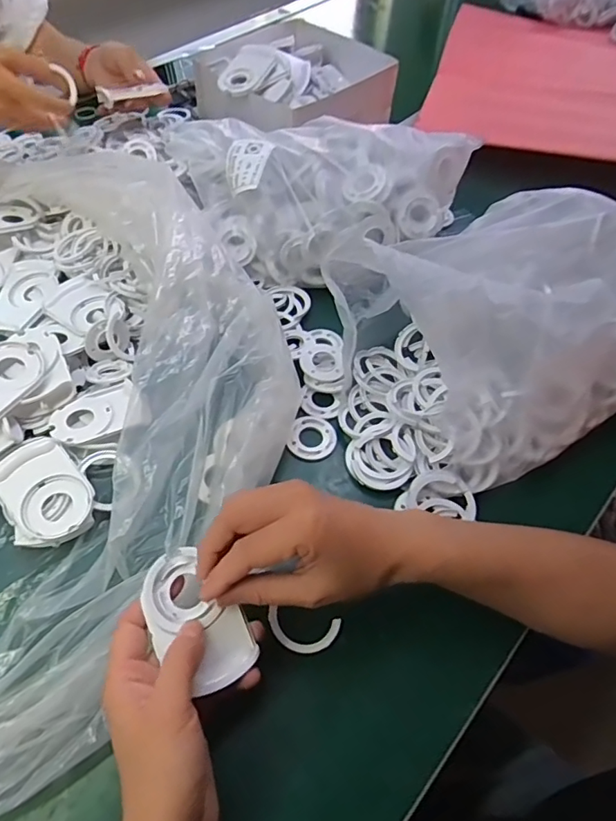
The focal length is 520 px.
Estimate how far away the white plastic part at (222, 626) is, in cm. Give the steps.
Edge pixels: (151, 566), (236, 681)
Real span: about 9.0 cm
Apparent span = sqrt((236 - 151)^2 + (681 - 566)^2) = 143 px
Depth = focal length * real span / apparent span = 520 * 9.0 / 143 = 32.7 cm
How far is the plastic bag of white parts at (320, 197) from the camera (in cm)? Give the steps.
Edge pixels: (165, 150), (479, 142)
Real span: about 34.0 cm
Apparent span = sqrt((479 - 165)^2 + (150 - 142)^2) = 314 px
Depth = focal length * real span / apparent span = 520 * 34.0 / 314 = 56.3 cm
